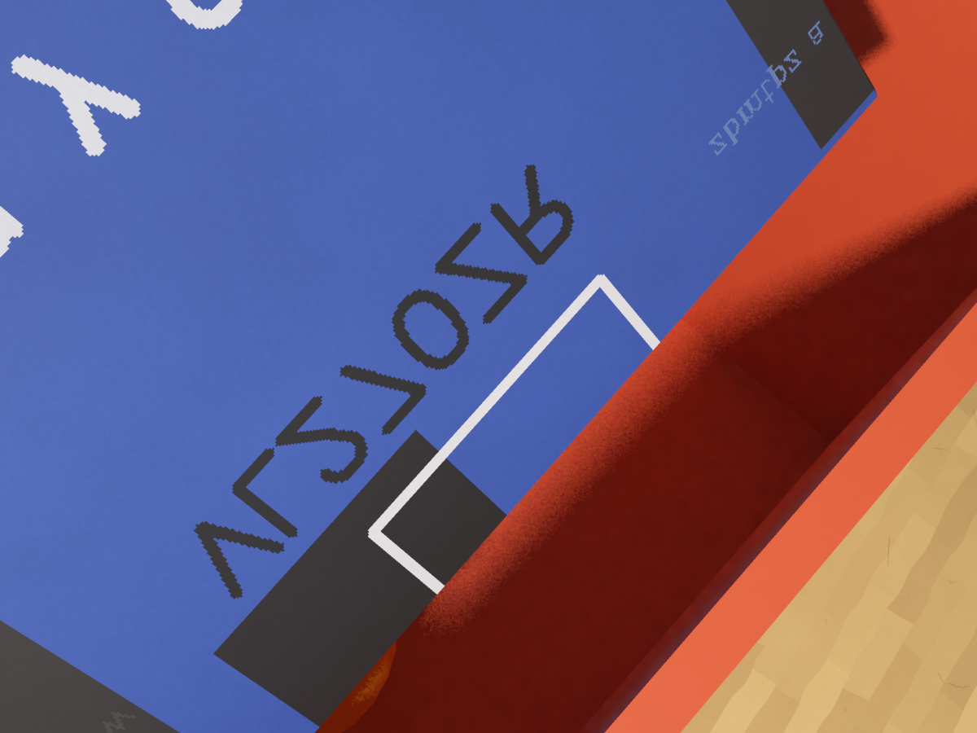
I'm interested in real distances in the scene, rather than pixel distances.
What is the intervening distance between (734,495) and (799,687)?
6.6cm

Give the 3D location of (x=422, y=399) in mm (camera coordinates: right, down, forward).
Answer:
(-10, 5, 193)

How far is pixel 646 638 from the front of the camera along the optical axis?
40.4 centimetres

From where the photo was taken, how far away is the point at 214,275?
0.171 meters

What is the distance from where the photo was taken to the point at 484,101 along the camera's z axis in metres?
0.183

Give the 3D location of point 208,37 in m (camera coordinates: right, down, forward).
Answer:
(-0.037, -0.043, 0.162)

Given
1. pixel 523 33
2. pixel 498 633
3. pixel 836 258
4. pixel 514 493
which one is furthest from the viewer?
pixel 498 633

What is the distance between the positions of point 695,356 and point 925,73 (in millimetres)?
187

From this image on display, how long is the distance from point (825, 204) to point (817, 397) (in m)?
0.104

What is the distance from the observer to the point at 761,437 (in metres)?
0.428

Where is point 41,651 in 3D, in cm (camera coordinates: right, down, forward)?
(-6.4, 4.1, 17.6)

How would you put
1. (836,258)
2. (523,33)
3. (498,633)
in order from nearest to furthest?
(523,33), (836,258), (498,633)

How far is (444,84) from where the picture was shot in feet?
0.587

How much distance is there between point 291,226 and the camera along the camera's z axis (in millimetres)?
174

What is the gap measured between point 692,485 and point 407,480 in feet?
0.794

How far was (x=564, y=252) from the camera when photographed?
197 millimetres

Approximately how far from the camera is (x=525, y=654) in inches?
15.82

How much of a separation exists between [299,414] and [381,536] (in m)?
0.026

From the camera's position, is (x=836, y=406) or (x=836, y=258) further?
(x=836, y=406)

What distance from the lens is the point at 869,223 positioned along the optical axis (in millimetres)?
316

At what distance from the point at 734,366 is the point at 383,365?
0.887ft
